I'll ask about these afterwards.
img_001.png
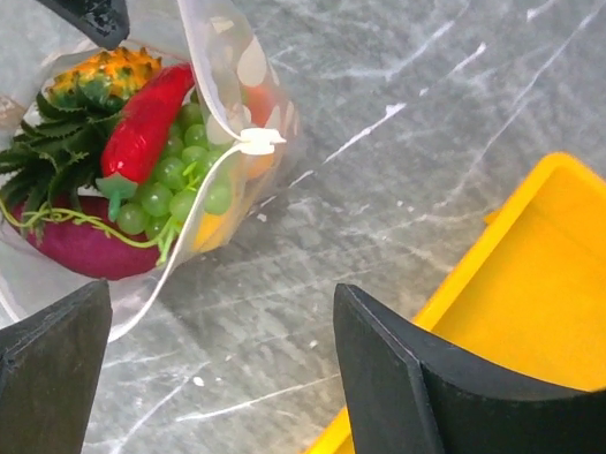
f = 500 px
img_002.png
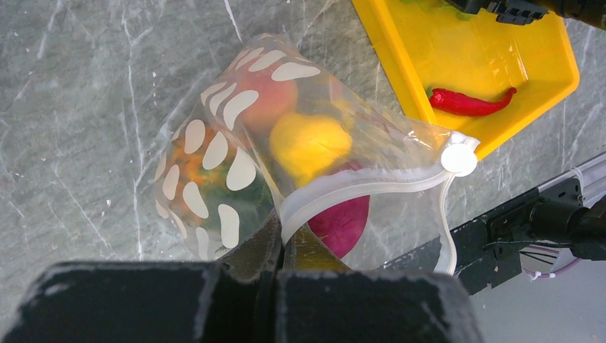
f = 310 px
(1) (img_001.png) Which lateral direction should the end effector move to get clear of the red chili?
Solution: right
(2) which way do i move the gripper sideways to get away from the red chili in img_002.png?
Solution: left
